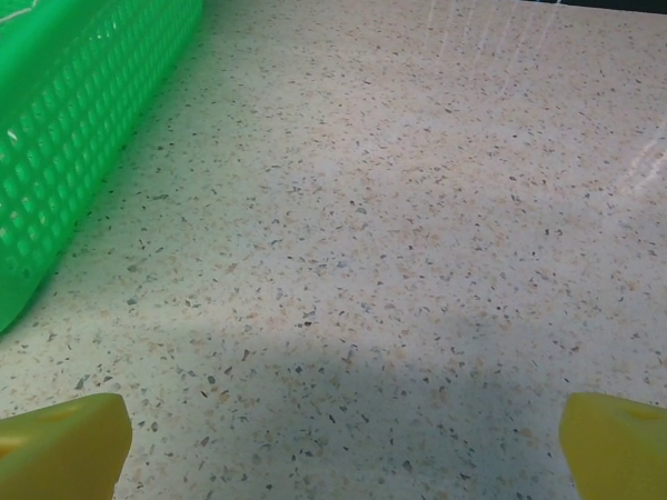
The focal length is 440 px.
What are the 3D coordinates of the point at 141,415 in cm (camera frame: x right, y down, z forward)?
(-6.8, 5.9, 15.4)

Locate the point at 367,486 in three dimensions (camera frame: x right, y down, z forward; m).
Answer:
(0.011, 0.079, 0.143)

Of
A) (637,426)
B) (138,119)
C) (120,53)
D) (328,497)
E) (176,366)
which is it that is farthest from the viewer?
(138,119)

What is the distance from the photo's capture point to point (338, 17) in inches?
13.74

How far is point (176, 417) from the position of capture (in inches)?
6.05

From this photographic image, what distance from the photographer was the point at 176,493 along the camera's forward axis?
0.456 feet

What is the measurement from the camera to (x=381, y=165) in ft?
0.793

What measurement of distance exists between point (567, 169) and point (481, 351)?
13.6cm

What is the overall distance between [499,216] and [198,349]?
0.158 m

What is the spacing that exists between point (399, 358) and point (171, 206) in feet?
0.431

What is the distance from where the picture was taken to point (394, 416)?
158 mm

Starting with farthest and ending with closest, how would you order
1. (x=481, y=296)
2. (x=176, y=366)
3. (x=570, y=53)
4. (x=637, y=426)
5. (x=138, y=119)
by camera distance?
(x=570, y=53)
(x=138, y=119)
(x=481, y=296)
(x=176, y=366)
(x=637, y=426)

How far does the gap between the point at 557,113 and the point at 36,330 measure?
1.021 ft

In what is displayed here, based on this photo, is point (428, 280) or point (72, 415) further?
point (428, 280)

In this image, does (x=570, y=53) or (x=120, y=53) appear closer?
(x=120, y=53)

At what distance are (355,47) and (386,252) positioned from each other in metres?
0.190

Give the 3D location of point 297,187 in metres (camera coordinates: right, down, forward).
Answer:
(-0.019, -0.033, 0.228)

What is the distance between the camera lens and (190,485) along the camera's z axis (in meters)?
0.141

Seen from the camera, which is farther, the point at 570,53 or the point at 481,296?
the point at 570,53

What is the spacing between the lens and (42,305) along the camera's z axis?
17.8 centimetres

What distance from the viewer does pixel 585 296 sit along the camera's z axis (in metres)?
0.194

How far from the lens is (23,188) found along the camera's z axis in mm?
161

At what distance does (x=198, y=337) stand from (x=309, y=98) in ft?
0.564
